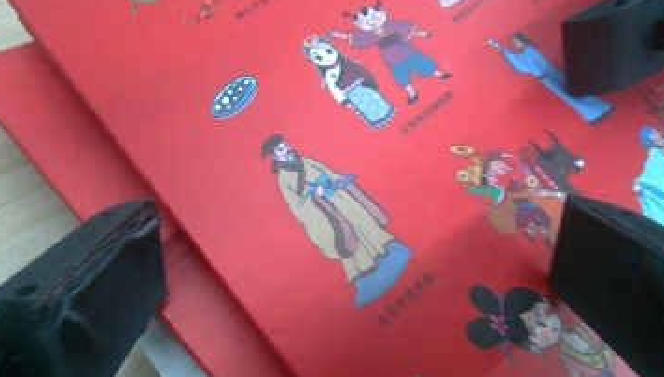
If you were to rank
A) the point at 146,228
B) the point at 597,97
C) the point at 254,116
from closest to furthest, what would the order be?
1. the point at 146,228
2. the point at 254,116
3. the point at 597,97

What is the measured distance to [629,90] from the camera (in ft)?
0.396

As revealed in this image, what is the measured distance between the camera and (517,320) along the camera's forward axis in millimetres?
91

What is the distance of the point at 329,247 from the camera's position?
0.290 feet

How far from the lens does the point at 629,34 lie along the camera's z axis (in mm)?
101

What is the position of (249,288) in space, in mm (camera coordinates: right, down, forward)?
(-17, 21, 83)

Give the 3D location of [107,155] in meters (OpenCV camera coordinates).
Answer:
(-0.055, -0.008, 0.095)

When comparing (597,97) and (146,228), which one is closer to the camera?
(146,228)

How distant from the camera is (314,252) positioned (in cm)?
8.8

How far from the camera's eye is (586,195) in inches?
4.10

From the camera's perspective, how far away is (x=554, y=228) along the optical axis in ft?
0.326

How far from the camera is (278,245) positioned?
3.42 inches

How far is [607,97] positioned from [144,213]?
12.5 centimetres

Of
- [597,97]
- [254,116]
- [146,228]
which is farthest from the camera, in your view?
[597,97]

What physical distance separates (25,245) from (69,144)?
4.0cm

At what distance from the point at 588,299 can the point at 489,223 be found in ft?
0.080

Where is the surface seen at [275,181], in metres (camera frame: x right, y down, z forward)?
(-0.013, -0.001, 0.091)

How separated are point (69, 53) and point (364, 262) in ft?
0.279

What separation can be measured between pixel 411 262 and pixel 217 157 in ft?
0.162

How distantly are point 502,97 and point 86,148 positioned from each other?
107 millimetres

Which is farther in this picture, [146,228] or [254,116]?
[254,116]

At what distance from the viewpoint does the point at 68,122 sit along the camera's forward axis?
97mm
